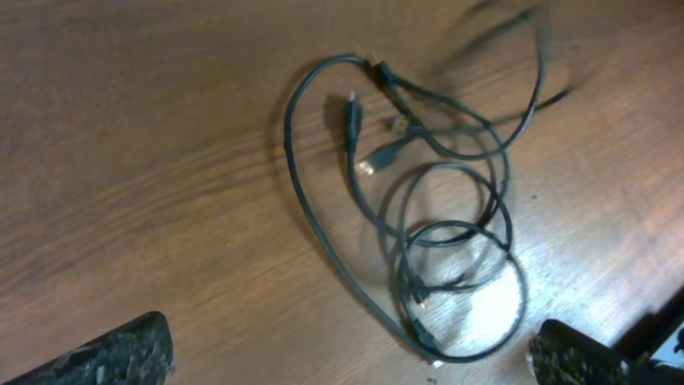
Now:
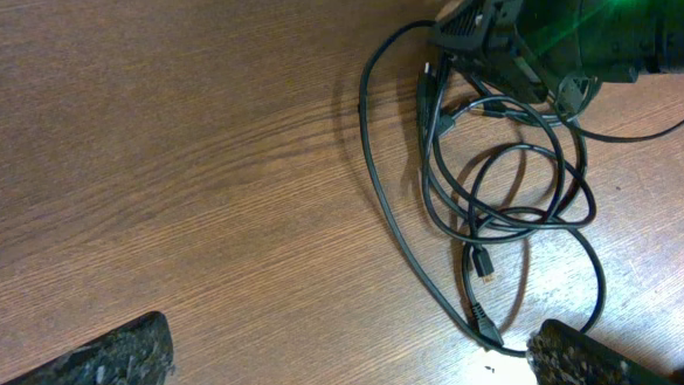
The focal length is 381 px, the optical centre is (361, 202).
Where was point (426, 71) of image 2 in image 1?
[352, 100]
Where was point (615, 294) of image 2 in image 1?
[540, 295]
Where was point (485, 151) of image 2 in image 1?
[407, 172]
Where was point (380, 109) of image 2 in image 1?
[306, 139]
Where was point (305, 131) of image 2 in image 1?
[232, 166]
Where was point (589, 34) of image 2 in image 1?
moved
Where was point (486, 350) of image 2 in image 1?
[429, 363]
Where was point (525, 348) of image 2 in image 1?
[463, 356]
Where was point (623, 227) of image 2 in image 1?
[541, 232]
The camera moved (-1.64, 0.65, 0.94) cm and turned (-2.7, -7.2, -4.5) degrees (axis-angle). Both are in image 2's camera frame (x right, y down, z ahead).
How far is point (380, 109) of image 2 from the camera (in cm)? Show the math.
In image 1: (306, 139)
Lens distortion: small
Without the rotation = (306, 139) rotated by (2.7, 7.2, 4.5) degrees = (360, 119)
Parallax in x = 360 - 380 = -20 px
Pixels from centre = 360 - 361 = -1 px
Depth = (focal length · move right - pixels from centre · move ahead) / parallax = (381 · (-1.64) - (-1) · 0.94) / (-20) = (-624.84 - (-0.94)) / (-20) = -623.9 / (-20) = 31.2 cm
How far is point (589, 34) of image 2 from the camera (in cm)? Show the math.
In image 1: it moved, so can't triangulate
Depth by eye ≈ 20.2 cm
